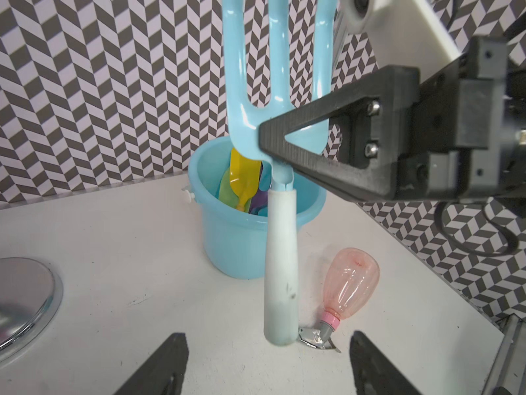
<question>Estimate the sideways and vertical offset of the pale blue plastic fork from the gripper's line of sight. Measure in cm.</question>
<answer>Move the gripper 0.3 cm to the left and 7.3 cm up.</answer>
<question>Estimate the distance between the fingertips and the pale blue bucket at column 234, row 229. Measure in cm.</question>
<answer>My estimate: 22.8 cm.</answer>
<question>left/right distance from the fingertips to the translucent pink spray bottle
Measure in cm.</question>
<answer>That's 17.9 cm to the right.</answer>
<question>how far till the fingertips are even with the translucent pink spray bottle
Measure in cm.</question>
<answer>It's 23.8 cm.</answer>
<question>How far in front of the end effector tip, along its axis, is the pale blue plastic fork, in cm?</question>
<answer>Close to 8.5 cm.</answer>
